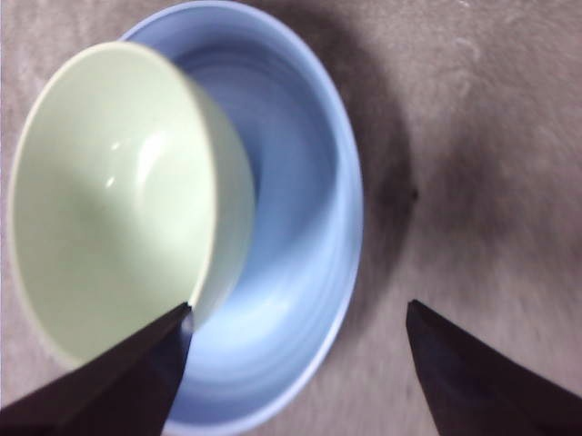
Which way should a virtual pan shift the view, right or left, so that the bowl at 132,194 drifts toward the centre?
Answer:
left
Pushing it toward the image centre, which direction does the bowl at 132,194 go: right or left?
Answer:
right
